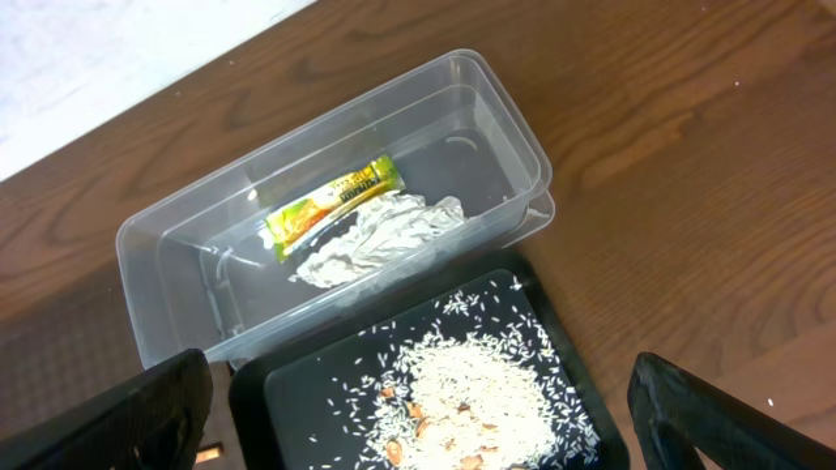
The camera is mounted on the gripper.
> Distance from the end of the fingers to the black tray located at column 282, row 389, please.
32.2 cm, roughly.
